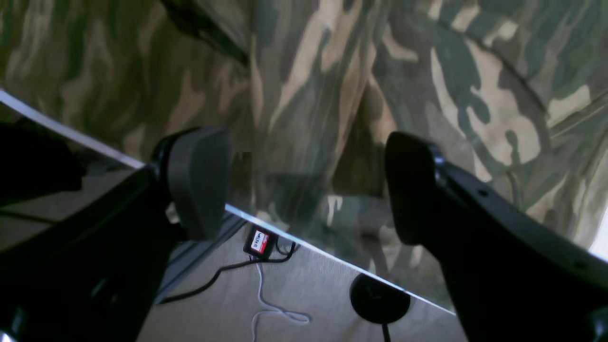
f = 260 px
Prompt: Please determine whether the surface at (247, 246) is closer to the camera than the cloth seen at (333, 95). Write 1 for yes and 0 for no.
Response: 0

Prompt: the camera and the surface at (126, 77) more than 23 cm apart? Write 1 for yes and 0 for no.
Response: 0

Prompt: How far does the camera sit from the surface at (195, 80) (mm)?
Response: around 163 mm

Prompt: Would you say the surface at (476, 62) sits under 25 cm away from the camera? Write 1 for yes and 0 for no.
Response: 1

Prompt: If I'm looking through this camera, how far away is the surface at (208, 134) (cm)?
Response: around 8.3 cm

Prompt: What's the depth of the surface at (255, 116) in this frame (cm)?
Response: around 13.3 cm

